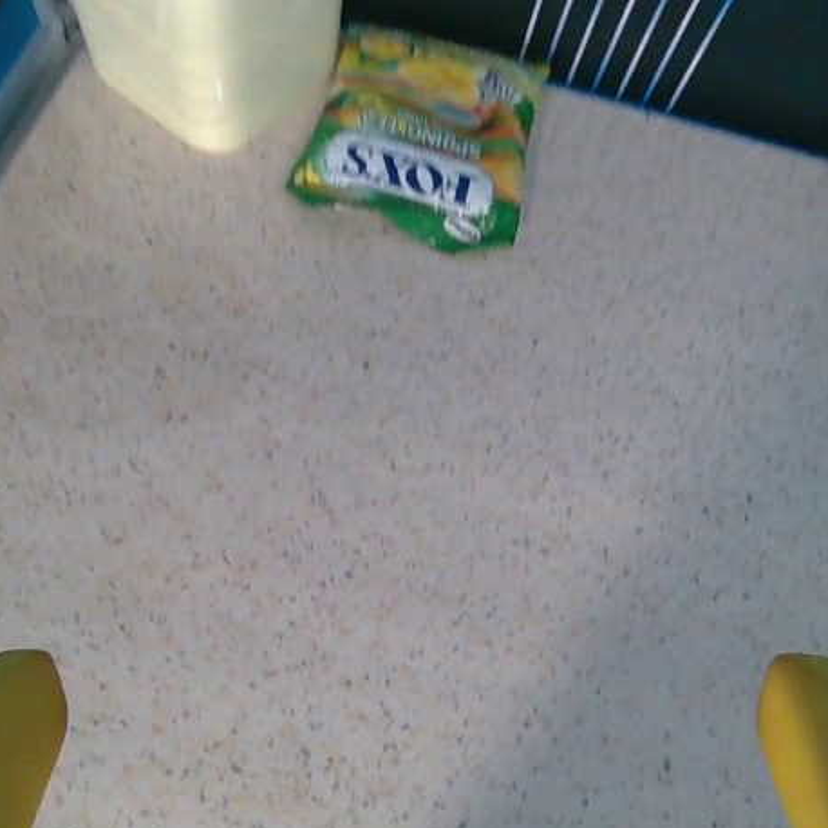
For a two-finger grasp, how wide is the snack packet? Answer in a sentence.
The real width of the snack packet is roughly 12.1 cm.
What is the distance between the camera and the snack packet? Answer in a sentence.
The camera sees the snack packet at a depth of 40.3 cm.
